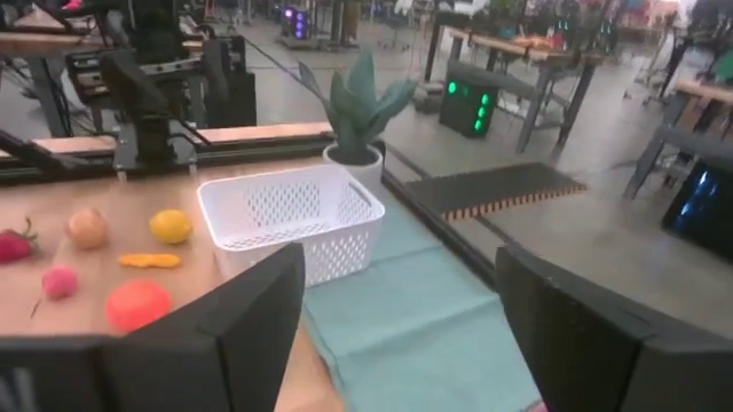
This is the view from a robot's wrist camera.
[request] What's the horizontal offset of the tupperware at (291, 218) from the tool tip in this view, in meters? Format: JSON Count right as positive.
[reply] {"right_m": -0.118}
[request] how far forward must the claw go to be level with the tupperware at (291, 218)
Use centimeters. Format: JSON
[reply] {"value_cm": 39.6}
